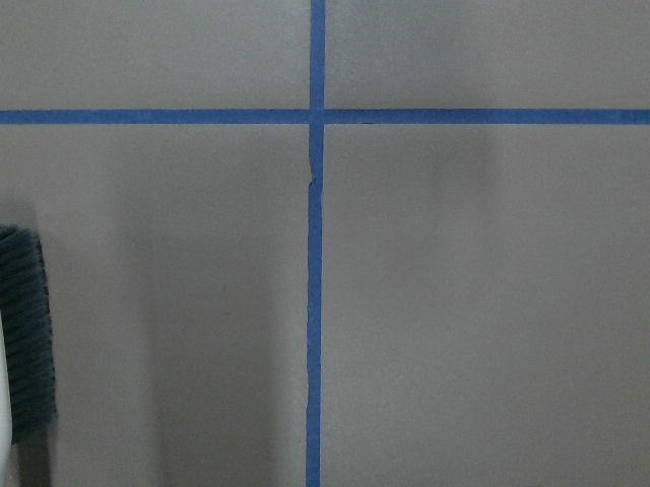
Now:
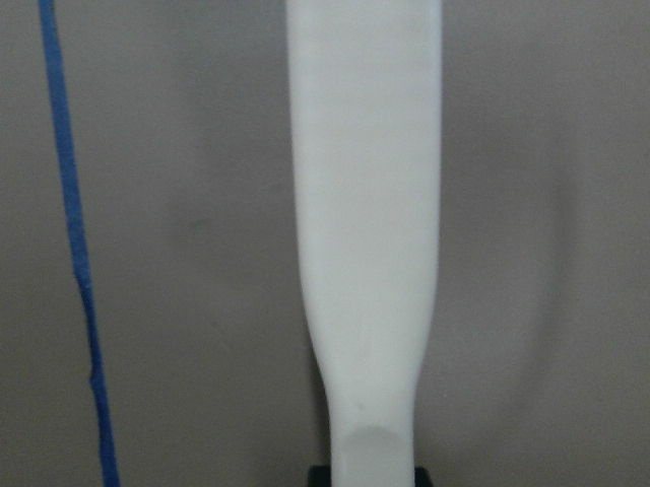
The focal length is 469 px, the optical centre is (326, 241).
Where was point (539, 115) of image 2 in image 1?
[113, 304]
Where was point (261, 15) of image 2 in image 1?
out of view
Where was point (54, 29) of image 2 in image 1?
out of view
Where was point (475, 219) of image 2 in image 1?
[70, 376]
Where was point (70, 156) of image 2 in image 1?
out of view
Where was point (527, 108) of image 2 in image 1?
[105, 298]
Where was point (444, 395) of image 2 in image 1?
out of view
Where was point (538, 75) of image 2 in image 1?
[112, 276]
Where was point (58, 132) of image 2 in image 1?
out of view
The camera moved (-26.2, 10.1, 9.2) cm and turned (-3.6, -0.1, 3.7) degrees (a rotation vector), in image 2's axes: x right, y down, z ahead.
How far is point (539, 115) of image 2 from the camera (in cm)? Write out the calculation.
Same point in image 1: (113, 304)
Lens distortion: small
With the camera's turn undone = (113, 304) rotated by (3.6, 0.1, -3.7) degrees = (119, 288)
Parallax in x = 119 - 539 = -420 px
Pixels from centre = 119 - 326 = -207 px
Depth = (focal length * move right - pixels from centre * move ahead) / parallax = (469 * (-26.2) - (-207) * 9.2) / (-420) = (-12287.8 - (-1904.4)) / (-420) = -10383.4 / (-420) = 24.7 cm
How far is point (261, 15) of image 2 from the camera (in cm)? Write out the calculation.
Same point in image 1: out of view, so can't triangulate
Depth by eye ≈ 24.6 cm
